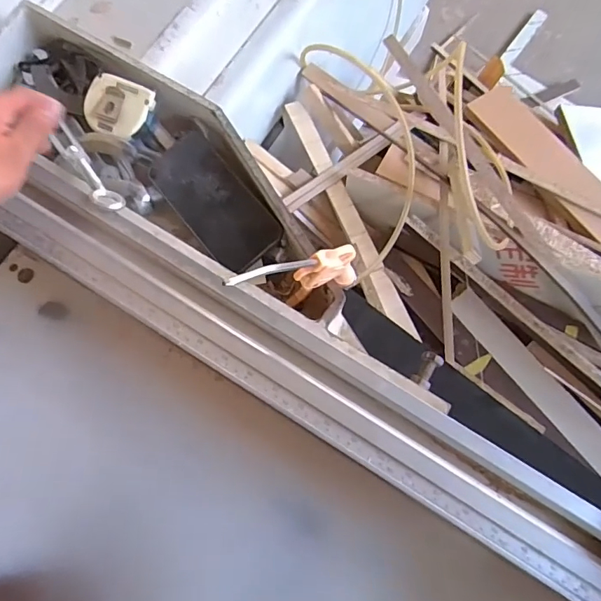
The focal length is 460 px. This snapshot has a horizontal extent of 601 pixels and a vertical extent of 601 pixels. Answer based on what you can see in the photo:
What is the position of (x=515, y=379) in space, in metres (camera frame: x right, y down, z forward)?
(0.320, 0.117, 0.680)

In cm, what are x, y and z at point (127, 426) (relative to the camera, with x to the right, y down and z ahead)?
(-18.1, 13.2, 47.9)

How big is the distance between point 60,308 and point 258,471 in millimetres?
276

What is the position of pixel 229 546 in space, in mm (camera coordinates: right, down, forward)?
(-69, 240, 448)

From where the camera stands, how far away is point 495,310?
2.299 feet

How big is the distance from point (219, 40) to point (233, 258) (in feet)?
1.283

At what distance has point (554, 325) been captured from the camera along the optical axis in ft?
2.289

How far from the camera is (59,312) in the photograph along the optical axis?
498mm

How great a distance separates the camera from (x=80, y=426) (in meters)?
0.481

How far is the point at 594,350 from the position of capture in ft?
2.122

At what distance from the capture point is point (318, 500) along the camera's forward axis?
438 millimetres

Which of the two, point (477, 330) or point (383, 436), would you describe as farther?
point (477, 330)

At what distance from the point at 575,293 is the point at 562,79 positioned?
5.220ft

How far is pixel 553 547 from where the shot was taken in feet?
1.159

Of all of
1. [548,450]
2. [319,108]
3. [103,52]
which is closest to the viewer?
[103,52]

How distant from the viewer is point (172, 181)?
1.632 ft

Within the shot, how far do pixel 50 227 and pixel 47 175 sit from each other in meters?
0.052

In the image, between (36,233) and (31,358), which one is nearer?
(36,233)

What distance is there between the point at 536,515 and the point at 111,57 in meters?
0.605

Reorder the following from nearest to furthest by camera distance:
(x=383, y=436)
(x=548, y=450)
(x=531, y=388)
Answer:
(x=383, y=436) → (x=548, y=450) → (x=531, y=388)

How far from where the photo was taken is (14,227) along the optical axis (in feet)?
1.361

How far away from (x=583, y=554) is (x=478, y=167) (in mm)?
536

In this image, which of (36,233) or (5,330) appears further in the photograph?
(5,330)
